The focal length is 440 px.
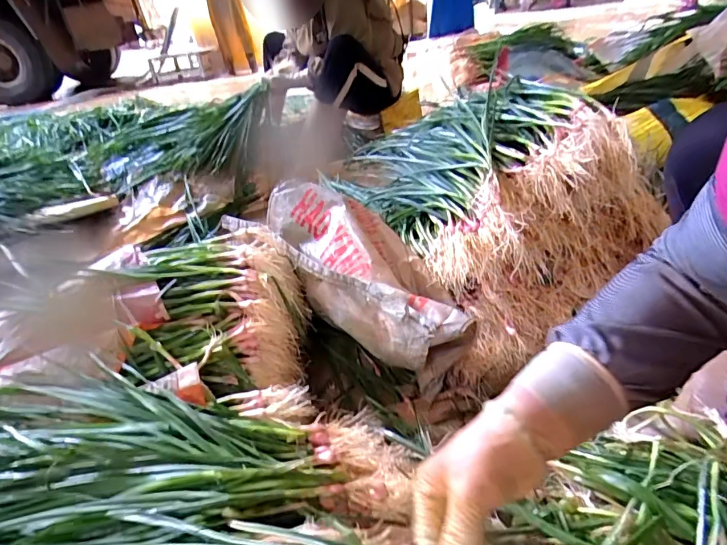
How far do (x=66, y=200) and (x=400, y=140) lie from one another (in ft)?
3.814

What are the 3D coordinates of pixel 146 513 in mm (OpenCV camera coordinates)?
(-204, 227, 410)

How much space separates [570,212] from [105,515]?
2.110ft

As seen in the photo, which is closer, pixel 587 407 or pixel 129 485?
pixel 587 407

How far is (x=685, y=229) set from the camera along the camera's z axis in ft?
1.027

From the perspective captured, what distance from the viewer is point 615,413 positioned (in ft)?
1.019

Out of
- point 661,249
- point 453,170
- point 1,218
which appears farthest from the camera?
point 1,218

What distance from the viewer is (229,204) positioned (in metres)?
1.465

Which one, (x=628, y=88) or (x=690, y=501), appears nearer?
(x=690, y=501)

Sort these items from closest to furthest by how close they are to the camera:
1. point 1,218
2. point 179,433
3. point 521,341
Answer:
point 179,433 < point 521,341 < point 1,218

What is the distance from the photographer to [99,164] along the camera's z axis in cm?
165.8

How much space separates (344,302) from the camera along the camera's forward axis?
68.4cm

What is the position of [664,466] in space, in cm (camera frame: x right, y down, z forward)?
(30.4, 19.5, 44.0)

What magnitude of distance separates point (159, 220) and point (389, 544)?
4.074ft

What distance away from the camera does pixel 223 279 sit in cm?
70.0

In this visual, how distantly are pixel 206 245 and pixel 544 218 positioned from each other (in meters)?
0.551

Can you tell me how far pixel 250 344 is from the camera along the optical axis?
0.650 m

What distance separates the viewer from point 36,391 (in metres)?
0.576

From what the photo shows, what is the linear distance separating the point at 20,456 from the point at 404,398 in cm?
49.2

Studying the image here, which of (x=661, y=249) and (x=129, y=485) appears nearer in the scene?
(x=661, y=249)

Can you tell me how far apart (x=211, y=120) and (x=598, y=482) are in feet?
5.162

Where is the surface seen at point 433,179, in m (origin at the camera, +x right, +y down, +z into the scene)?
(0.128, -0.171, 0.801)

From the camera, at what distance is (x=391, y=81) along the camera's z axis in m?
1.804
